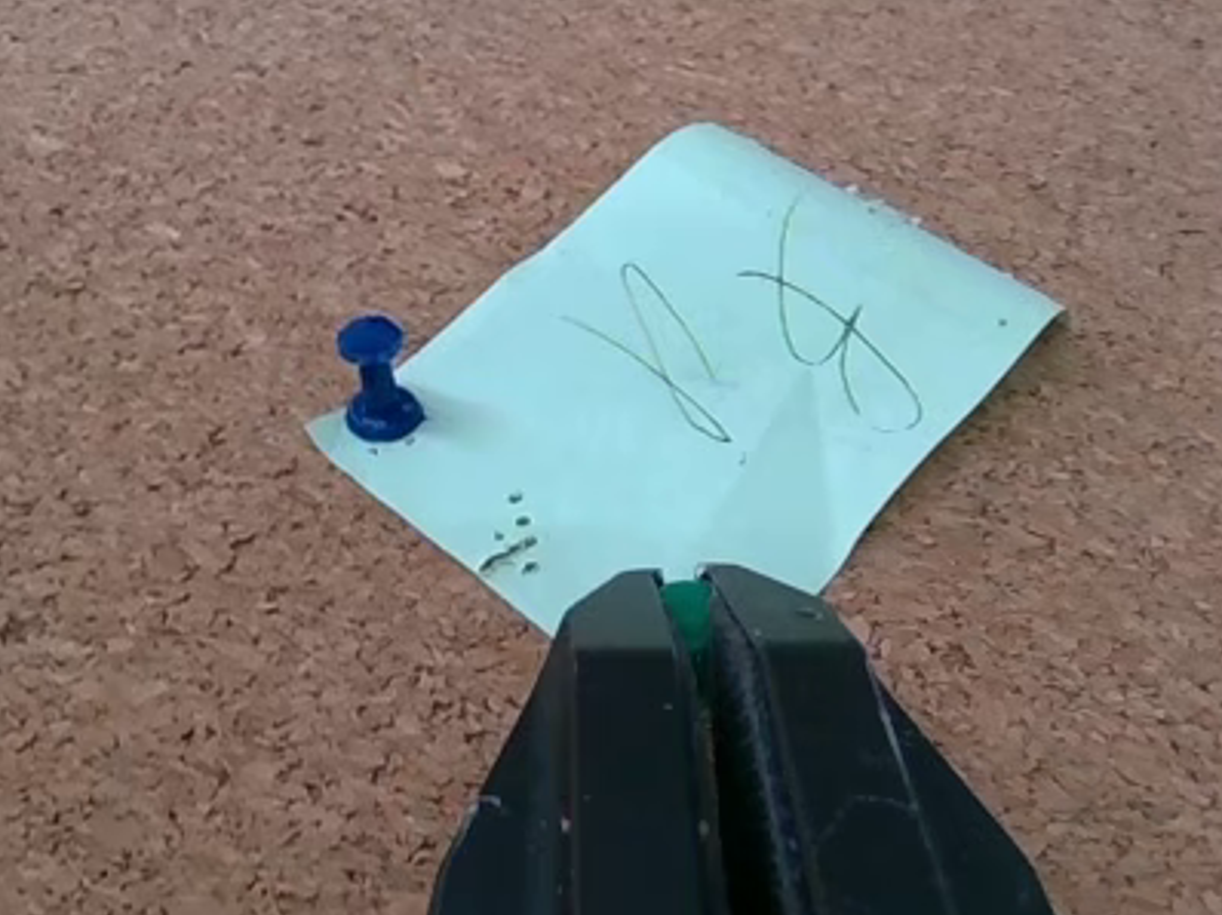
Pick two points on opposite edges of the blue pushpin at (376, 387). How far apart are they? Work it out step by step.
Physical span ~ 1.3 cm
Endpoints: (358, 316), (391, 441)
Span in pixels = sqrt((391 - 358)**2 + (441 - 316)**2) = 129 px
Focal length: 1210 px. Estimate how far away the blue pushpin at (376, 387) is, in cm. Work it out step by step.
Depth = focal length * physical span / span in pixels = 1210 * 1.3 / 129 = 12.2 cm
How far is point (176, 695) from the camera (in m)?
0.105
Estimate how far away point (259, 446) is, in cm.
12.4
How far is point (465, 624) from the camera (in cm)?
11.1
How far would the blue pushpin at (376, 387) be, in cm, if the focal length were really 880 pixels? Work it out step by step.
Depth = focal length * physical span / span in pixels = 880 * 1.3 / 129 = 8.9 cm
